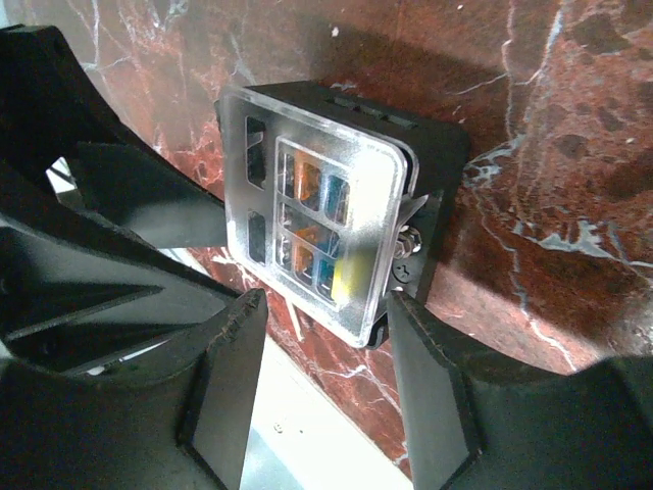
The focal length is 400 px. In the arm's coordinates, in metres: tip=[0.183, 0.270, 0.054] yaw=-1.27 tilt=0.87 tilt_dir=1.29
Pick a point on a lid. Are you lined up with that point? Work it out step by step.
Lid: pixel (321, 219)
Spot straight below the gripper: (333, 286)
Offset right in the picture ≈ -0.006 m
Offset up in the picture ≈ 0.026 m
Picture right, in the arm's axes = (cos(yaw), sin(yaw)) = (cos(-1.27), sin(-1.27)) = (0.296, -0.955)
Picture up, in the arm's axes = (-sin(yaw), cos(yaw)) = (0.955, 0.296)
Move = offset right × picture right + offset up × picture up = -0.006 × (0.296, -0.955) + 0.026 × (0.955, 0.296) = (0.023, 0.013) m
New position = tip + move = (0.183, 0.270) + (0.023, 0.013) = (0.206, 0.283) m
Distance to move = √(0.023² + 0.013²) = 0.026 m
Lined up (within 0.02 m)? 0.026 ≥ 0.02, so no
